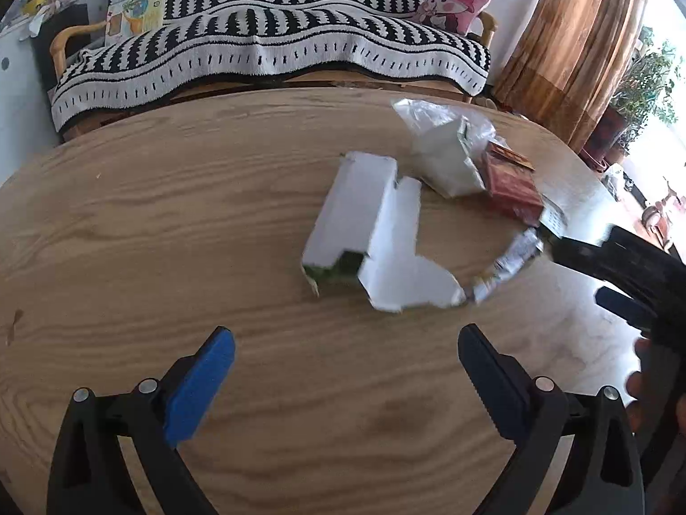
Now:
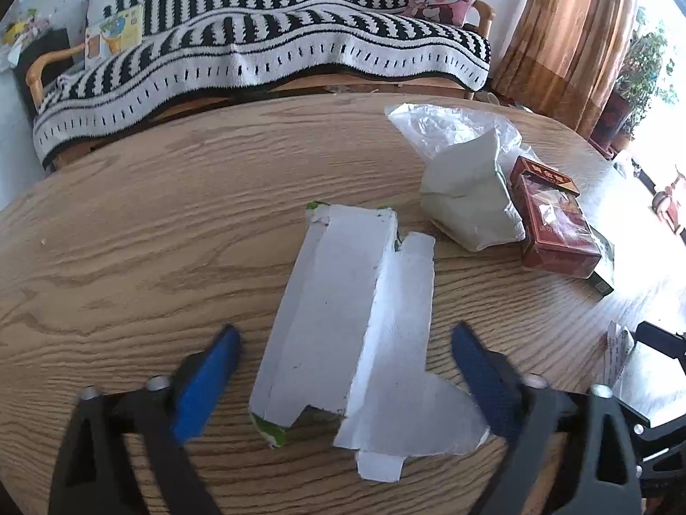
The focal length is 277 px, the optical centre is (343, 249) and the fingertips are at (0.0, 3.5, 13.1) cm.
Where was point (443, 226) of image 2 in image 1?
[426, 179]
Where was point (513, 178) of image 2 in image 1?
[482, 156]
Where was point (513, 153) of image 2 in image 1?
[485, 139]
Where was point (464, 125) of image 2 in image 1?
[448, 117]
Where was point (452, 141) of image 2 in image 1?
[436, 125]
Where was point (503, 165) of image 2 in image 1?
[473, 144]
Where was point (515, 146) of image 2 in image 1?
[489, 135]
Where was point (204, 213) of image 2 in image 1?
[256, 159]
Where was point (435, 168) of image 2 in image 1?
[422, 139]
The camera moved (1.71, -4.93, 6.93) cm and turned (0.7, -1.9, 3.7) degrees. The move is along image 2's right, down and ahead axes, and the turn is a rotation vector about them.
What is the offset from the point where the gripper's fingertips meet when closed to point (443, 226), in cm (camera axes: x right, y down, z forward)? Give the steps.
In image 1: (426, 179)
Lens distortion: too large to triangulate
Depth: about 15.4 cm
Right of the camera: about 5.9 cm
Down from the camera: about -1.3 cm
Offset = (right, down, depth) - fingertips = (5.9, -1.3, 15.4) - (0.0, 3.5, 13.1) = (5.9, -4.8, 2.3) cm
Between the fingers? no
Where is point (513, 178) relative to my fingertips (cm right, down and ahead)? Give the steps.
In image 1: (482, 156)
Lens distortion: too large to triangulate
Depth: about 17.7 cm
Right of the camera: about 13.0 cm
Down from the camera: about -5.4 cm
Offset = (right, down, depth) - fingertips = (13.0, -5.4, 17.7) - (0.0, 3.5, 13.1) = (13.0, -8.9, 4.6) cm
Between the fingers? no
